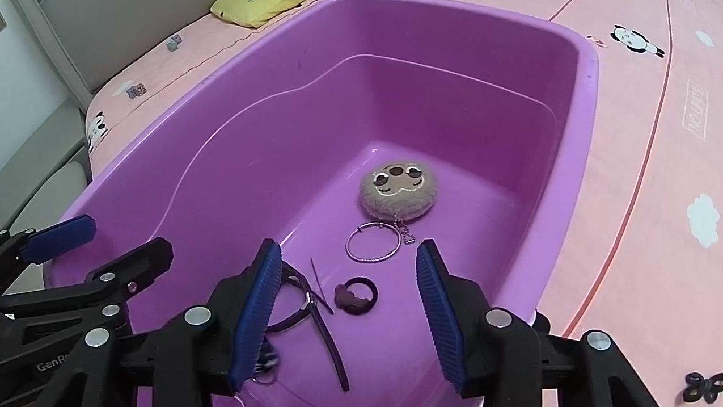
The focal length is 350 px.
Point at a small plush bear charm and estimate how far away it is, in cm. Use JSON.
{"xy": [401, 191], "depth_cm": 32.9}
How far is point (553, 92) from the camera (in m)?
0.23
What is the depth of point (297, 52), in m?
0.30
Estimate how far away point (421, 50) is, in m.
0.31
